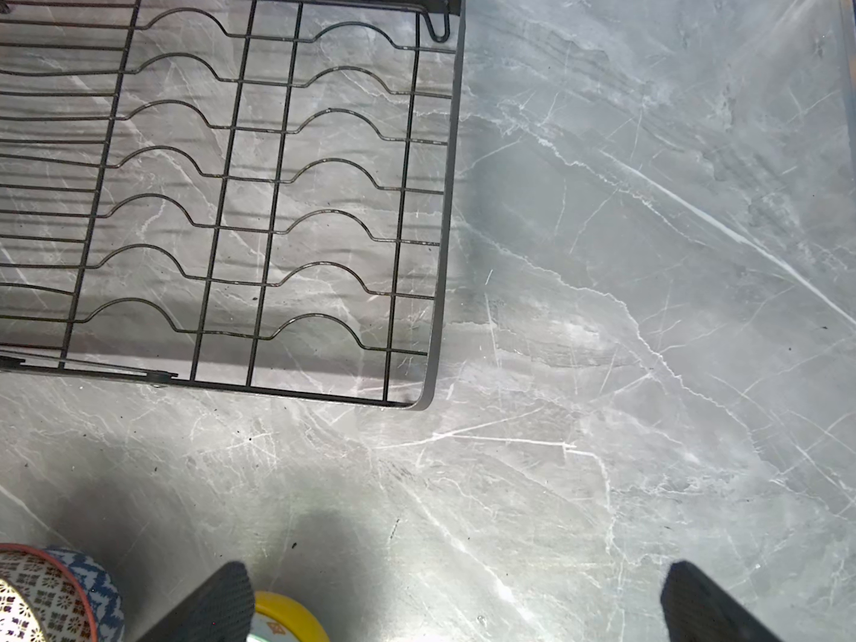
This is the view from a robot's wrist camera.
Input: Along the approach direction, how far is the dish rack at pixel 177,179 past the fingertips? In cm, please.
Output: 27.1 centimeters
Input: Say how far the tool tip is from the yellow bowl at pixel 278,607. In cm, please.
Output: 18.4 centimeters
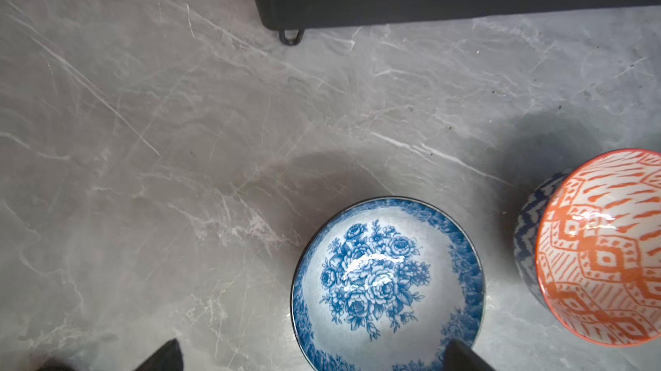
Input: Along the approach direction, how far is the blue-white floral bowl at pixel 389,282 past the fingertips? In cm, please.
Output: 9.7 centimeters
